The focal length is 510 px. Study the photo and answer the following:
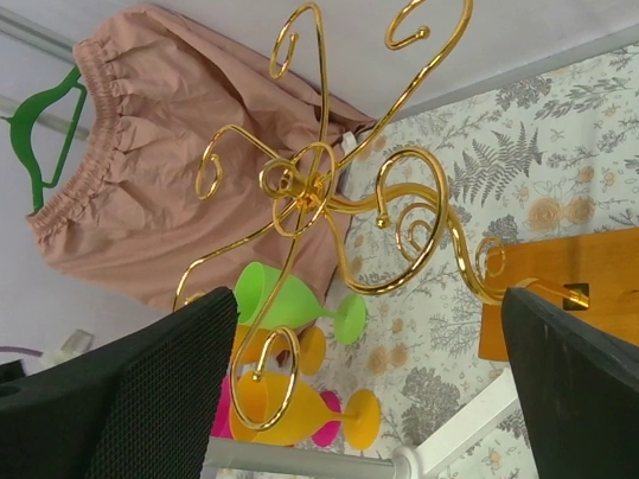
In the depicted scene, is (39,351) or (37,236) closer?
(37,236)

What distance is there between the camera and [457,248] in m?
0.362

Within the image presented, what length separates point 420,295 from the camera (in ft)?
2.113

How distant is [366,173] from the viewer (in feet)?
2.712

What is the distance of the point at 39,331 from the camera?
0.848 meters

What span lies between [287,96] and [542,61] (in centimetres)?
37.4

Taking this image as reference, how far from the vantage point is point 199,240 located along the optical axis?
847mm

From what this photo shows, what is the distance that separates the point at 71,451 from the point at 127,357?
23 millimetres

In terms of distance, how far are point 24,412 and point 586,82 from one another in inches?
23.46

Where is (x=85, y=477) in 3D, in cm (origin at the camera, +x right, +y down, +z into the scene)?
(-3.3, 3.4, 7.7)

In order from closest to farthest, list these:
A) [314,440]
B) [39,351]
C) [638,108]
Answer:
[638,108], [314,440], [39,351]

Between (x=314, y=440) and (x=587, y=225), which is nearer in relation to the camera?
(x=587, y=225)

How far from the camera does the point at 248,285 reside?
682 mm

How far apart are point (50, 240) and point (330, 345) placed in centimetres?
43.0

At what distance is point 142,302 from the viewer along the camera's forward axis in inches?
33.55

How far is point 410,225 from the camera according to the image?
68.9 centimetres

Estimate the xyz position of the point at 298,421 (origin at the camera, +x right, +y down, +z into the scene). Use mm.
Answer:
(-23, 209, 596)

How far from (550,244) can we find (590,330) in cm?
41.9

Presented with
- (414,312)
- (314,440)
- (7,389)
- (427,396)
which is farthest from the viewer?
(314,440)

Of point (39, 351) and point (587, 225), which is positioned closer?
point (587, 225)

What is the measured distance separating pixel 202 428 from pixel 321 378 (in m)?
0.661

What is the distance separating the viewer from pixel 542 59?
1.926 feet

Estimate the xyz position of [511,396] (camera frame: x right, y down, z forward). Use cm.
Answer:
(18.4, 15.0, 47.4)
